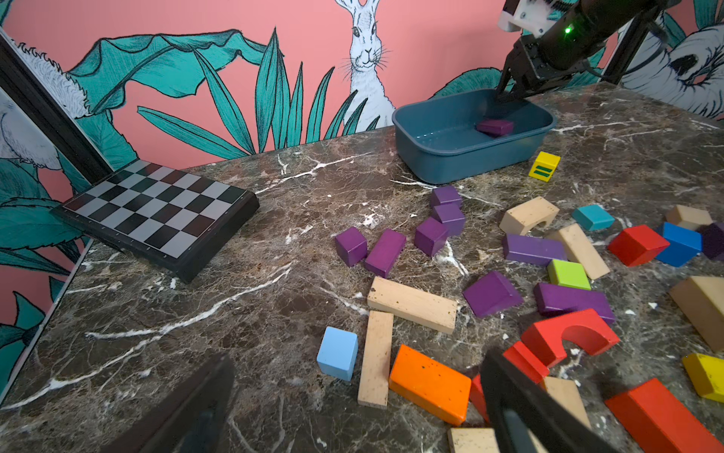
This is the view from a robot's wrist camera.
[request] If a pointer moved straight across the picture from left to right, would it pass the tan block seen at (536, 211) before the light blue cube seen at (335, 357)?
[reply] no
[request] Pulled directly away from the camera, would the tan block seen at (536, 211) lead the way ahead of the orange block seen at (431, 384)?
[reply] yes
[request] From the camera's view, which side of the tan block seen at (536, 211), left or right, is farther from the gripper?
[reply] right
